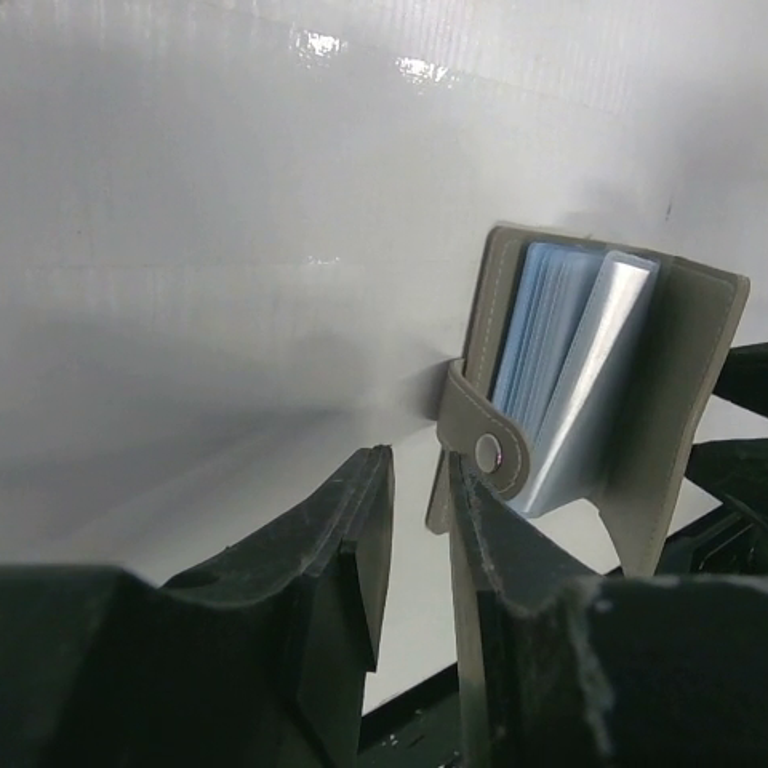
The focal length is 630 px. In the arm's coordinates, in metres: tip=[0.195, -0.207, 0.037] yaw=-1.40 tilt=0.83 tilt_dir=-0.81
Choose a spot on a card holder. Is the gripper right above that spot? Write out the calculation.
Card holder: pixel (698, 300)
Where the gripper would land: (343, 409)
Offset right in the picture: about 0.092 m
Offset up in the picture: about 0.023 m
Picture right, in the arm's axes = (cos(yaw), sin(yaw)) = (cos(-1.40), sin(-1.40)) = (0.170, -0.985)
Picture up, in the arm's axes = (-sin(yaw), cos(yaw)) = (0.985, 0.170)
Move = offset right * picture right + offset up * picture up = 0.092 * (0.170, -0.985) + 0.023 * (0.985, 0.170) = (0.038, -0.087) m
Goal = tip + move = (0.195, -0.207) + (0.038, -0.087) = (0.233, -0.294) m
Distance to move = sqrt(0.038^2 + (-0.087)^2) = 0.095 m
Lined up (within 0.02 m)? 0.095 >= 0.02, so no
